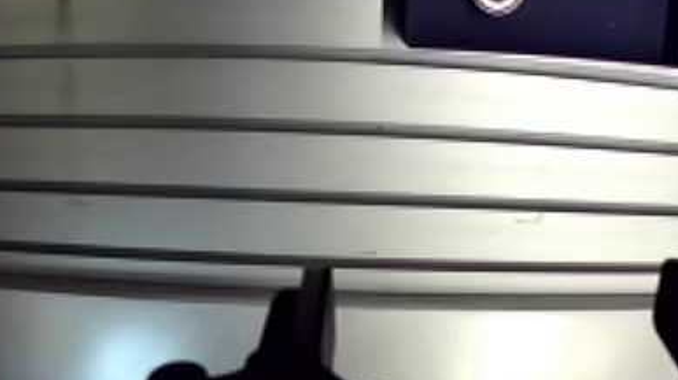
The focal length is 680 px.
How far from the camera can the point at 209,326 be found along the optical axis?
48.9 centimetres

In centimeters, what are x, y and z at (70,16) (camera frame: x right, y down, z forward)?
(-18.4, -11.9, 42.5)

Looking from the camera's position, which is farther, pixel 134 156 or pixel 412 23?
pixel 134 156

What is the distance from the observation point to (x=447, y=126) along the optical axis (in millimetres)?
461

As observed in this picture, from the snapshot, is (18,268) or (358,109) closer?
(358,109)

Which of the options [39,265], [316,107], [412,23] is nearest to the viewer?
[412,23]

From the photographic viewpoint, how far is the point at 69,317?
487mm

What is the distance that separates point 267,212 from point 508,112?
18.2cm

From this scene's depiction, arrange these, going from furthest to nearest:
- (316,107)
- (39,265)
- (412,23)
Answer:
(39,265) > (316,107) > (412,23)

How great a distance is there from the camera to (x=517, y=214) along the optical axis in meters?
0.478

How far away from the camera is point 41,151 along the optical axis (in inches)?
17.96

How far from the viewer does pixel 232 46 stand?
0.440 m

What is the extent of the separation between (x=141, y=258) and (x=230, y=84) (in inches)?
5.84

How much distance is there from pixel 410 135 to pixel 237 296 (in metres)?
0.171

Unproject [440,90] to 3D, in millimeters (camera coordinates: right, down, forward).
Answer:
(68, -67, 447)

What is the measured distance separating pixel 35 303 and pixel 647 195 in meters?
0.479

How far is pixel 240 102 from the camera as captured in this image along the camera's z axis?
448 millimetres

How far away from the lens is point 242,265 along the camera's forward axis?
0.489 metres

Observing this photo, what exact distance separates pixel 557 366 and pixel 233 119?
1.047 feet

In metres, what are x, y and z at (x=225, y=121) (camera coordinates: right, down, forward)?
(-0.078, -0.047, 0.457)

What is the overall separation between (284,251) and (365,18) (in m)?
0.174

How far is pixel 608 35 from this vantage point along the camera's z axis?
42.6 cm

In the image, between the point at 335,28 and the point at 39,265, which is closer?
the point at 335,28
